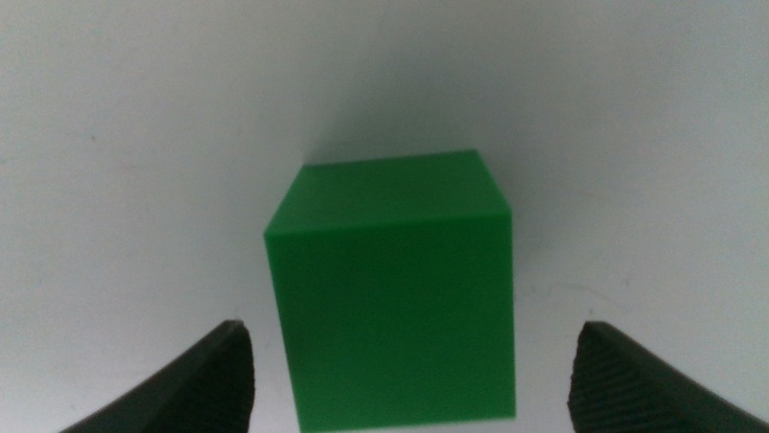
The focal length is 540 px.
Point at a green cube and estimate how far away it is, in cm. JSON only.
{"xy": [388, 233], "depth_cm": 10.4}
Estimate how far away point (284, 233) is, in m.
0.105
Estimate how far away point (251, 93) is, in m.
0.145
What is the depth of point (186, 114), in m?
0.147
